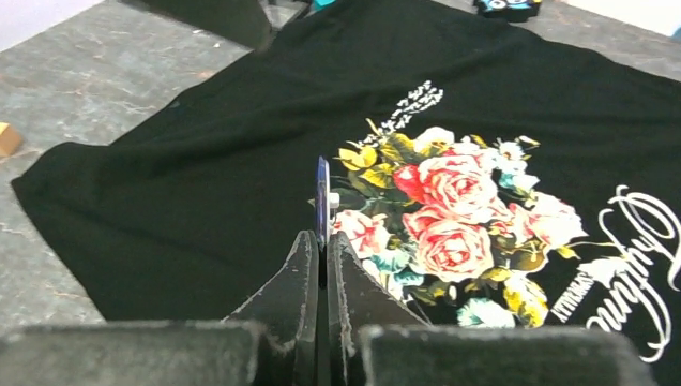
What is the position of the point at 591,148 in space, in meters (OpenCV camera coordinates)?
(0.225, -0.040, 0.417)

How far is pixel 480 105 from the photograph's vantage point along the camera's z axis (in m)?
0.460

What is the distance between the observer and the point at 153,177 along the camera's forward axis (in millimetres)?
423

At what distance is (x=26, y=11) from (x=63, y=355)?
80.7 cm

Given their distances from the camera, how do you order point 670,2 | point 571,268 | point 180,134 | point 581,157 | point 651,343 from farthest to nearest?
1. point 670,2
2. point 180,134
3. point 581,157
4. point 571,268
5. point 651,343

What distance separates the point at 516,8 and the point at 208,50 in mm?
368

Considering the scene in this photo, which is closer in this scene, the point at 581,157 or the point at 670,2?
the point at 581,157

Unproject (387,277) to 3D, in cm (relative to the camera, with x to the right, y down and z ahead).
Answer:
(3.5, 6.3, 35.2)

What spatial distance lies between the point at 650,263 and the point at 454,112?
20.9cm

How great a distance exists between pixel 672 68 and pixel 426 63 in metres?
0.250

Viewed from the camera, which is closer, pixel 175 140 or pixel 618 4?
pixel 175 140

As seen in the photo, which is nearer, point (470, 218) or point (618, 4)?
point (470, 218)

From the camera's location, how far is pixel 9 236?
40.2cm

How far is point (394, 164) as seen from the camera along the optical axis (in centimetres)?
42.0

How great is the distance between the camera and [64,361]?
0.106 ft

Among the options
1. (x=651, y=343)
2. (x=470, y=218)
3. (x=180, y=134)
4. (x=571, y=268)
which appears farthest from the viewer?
(x=180, y=134)

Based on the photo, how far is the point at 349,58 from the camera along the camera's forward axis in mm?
521

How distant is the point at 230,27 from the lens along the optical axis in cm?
20.9

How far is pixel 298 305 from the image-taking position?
0.283 feet

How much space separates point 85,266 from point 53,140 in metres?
0.179

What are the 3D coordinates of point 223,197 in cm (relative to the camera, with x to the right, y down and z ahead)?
(-10.4, 0.4, 40.7)

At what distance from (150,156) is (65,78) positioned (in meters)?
0.219

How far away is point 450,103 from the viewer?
465 millimetres
